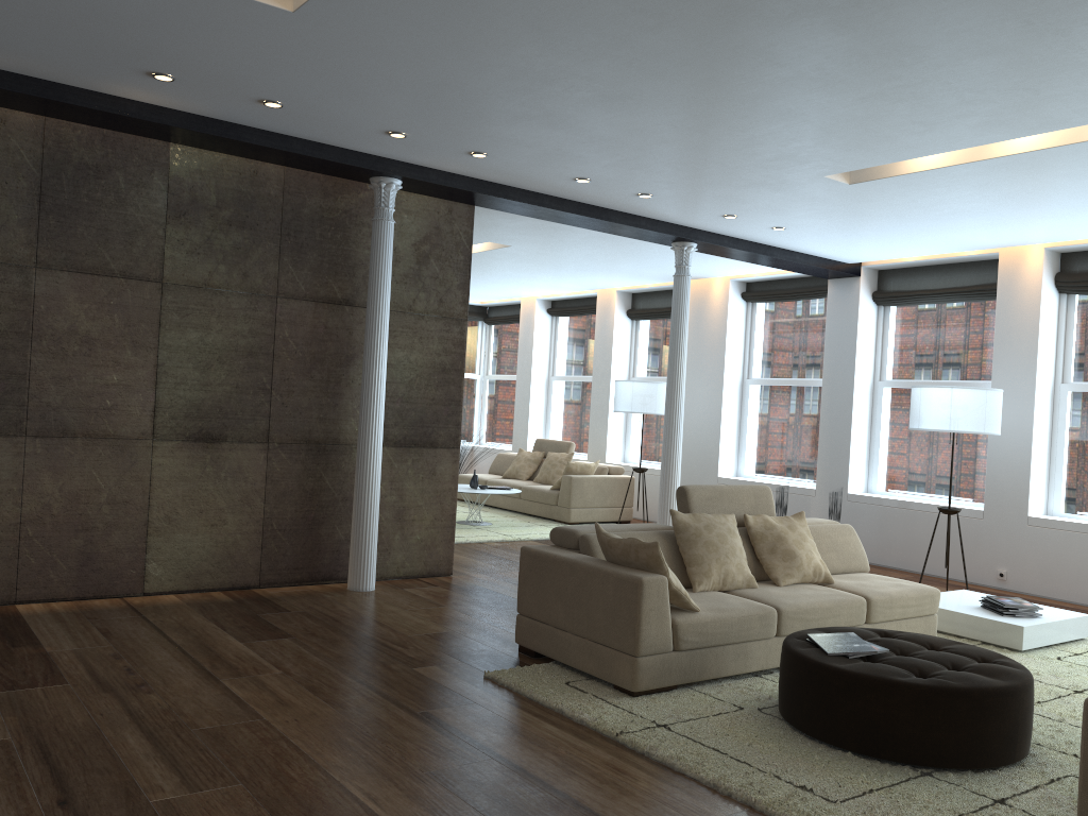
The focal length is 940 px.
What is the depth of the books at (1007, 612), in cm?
626.0
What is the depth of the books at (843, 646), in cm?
423.4
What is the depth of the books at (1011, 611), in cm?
626.1
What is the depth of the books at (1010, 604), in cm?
626.0
